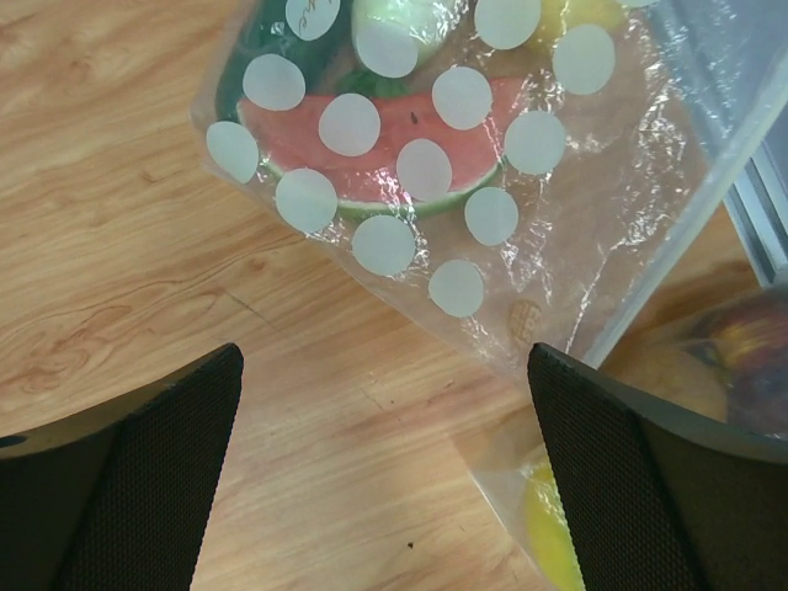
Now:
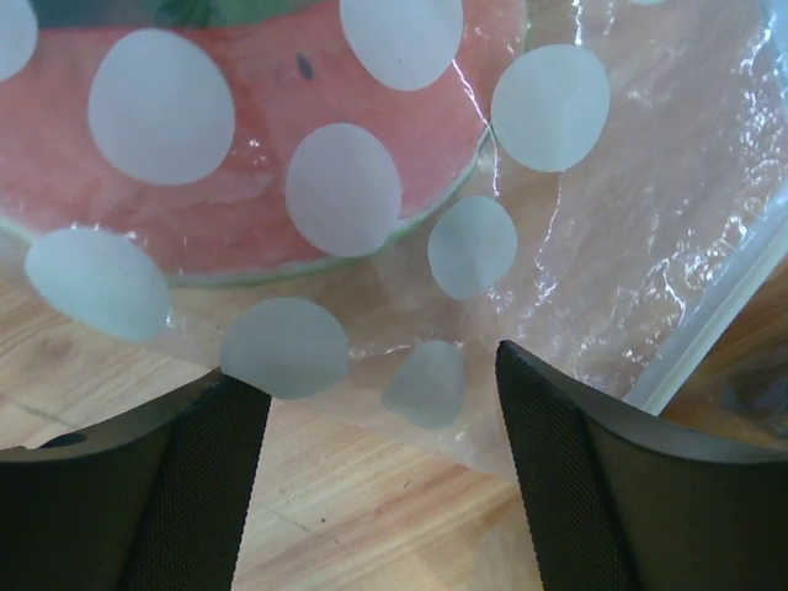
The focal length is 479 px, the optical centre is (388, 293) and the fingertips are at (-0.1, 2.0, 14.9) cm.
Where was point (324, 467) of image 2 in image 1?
[397, 363]
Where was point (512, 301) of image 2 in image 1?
[517, 252]
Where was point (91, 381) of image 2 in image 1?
[271, 287]
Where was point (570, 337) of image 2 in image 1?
[557, 286]
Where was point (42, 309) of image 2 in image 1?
[255, 240]
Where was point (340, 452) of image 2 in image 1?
[409, 354]
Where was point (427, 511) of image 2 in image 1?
[462, 407]
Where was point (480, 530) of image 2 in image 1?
[498, 428]
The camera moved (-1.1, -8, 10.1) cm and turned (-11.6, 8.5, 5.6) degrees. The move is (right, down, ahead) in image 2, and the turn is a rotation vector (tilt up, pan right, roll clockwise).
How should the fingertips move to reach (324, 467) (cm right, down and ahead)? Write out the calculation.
Same point in image 1: (397, 363)
Lens distortion: small
With the camera's turn undone = (397, 363) rotated by (11.6, -8.5, -5.6) degrees = (328, 268)
Parallax in y = 268 - 467 = -199 px
Pixels from centre = 268 - 293 = -25 px
Depth = (focal length * move down - pixels from centre * move ahead) / parallax = (479 * (-8) - (-25) * 10.1) / (-199) = (-3832 - (-252.5)) / (-199) = -3579.5 / (-199) = 18.0 cm
Right of the camera = (x - centre x) * depth / focal length = (324 - 388) * 18.0 / 479 = -2.4 cm
Down from the camera = (y - centre y) * depth / focal length = (467 - 293) * 18.0 / 479 = 6.5 cm
From the fingertips = (right, down, depth) - fingertips = (-2.4, 6.5, 18.0) - (-0.1, 2.0, 14.9) = (-2.3, 4.5, 3.1) cm
Would the fingertips close on that exact spot? no
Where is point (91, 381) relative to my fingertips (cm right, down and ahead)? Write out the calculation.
Same point in image 1: (271, 287)
Lens distortion: small
With the camera's turn undone = (271, 287) rotated by (11.6, -8.5, -5.6) degrees = (184, 202)
Parallax in y = 202 - 381 = -179 px
Pixels from centre = 202 - 293 = -91 px
Depth = (focal length * move down - pixels from centre * move ahead) / parallax = (479 * (-8) - (-91) * 10.1) / (-179) = (-3832 - (-919.1)) / (-179) = -2912.9 / (-179) = 16.3 cm
Right of the camera: about -10.3 cm
Down from the camera: about 3.0 cm
From the fingertips = (right, down, depth) - fingertips = (-10.3, 3.0, 16.3) - (-0.1, 2.0, 14.9) = (-10.2, 1.0, 1.4) cm
Would the fingertips close on that exact spot? no
